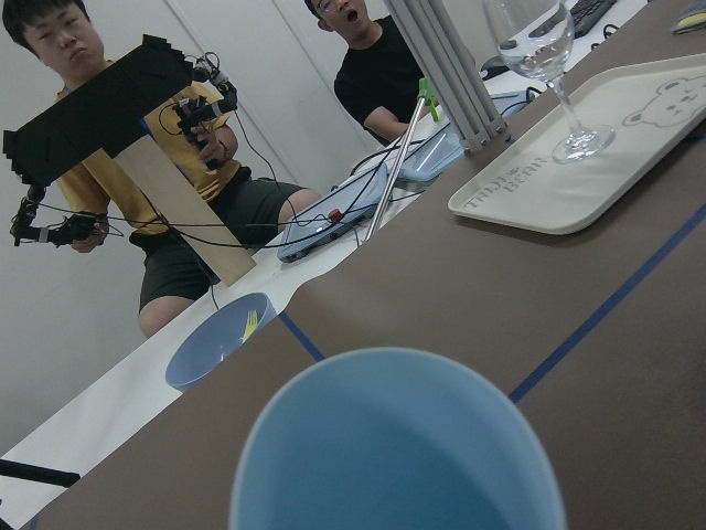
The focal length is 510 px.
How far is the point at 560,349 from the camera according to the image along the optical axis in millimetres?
375

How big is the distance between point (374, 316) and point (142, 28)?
2.149 meters

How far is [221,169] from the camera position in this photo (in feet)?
5.418

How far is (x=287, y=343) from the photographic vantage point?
2.048 ft

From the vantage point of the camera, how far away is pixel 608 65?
736 millimetres

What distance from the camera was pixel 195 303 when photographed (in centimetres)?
132.2

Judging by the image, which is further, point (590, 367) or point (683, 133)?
point (683, 133)

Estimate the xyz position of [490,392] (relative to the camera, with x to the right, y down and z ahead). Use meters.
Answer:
(0.050, 0.046, 0.189)

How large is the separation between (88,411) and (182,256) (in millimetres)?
516

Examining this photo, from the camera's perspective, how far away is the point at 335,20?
178.7 centimetres

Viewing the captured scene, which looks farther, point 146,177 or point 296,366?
point 146,177

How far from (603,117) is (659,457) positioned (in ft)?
1.502

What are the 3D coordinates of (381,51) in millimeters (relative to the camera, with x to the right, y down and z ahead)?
(99, -782, 1855)

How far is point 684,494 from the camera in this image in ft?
0.839

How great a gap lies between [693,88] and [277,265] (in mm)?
861

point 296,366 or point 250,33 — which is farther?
point 250,33

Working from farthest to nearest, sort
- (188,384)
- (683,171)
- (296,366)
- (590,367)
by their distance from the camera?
(188,384) → (296,366) → (683,171) → (590,367)

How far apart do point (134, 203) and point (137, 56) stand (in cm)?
61.1

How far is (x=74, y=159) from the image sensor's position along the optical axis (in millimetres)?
1099

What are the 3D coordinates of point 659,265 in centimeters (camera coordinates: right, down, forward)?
(22.9, -0.2, 38.3)

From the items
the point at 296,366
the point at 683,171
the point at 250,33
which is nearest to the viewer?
the point at 683,171

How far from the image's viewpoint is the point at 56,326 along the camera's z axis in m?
2.348

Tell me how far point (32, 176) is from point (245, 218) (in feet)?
1.856
